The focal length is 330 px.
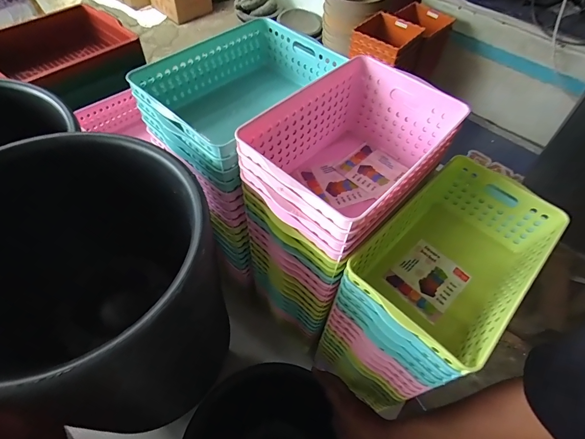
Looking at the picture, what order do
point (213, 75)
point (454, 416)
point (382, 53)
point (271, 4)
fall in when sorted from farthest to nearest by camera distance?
point (271, 4)
point (382, 53)
point (213, 75)
point (454, 416)

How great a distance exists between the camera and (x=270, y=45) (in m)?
0.61

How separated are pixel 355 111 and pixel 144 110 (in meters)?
0.33

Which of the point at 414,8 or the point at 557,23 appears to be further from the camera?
the point at 414,8

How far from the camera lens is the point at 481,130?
130.2 cm

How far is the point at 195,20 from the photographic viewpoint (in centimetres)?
246.7

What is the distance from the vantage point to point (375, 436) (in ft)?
1.59

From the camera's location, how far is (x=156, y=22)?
240.5 cm

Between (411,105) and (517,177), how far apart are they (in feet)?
2.98

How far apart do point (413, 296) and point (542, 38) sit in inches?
47.76

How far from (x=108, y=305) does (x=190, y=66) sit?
39.5cm

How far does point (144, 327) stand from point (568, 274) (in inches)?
59.42

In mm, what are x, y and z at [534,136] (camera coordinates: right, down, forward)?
(1037, -354, 1397)

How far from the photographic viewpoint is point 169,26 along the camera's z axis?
2.32 m

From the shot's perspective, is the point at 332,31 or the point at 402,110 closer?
the point at 402,110

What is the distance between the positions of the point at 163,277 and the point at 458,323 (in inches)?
17.28

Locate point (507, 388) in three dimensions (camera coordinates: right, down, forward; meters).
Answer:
(0.269, 0.211, 0.407)

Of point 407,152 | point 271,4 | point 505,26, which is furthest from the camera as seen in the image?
point 271,4

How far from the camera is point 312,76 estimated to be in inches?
23.17

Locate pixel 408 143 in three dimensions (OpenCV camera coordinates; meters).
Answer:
(0.181, -0.118, 0.508)

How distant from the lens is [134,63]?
1086mm

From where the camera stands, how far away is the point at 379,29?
1.13 m
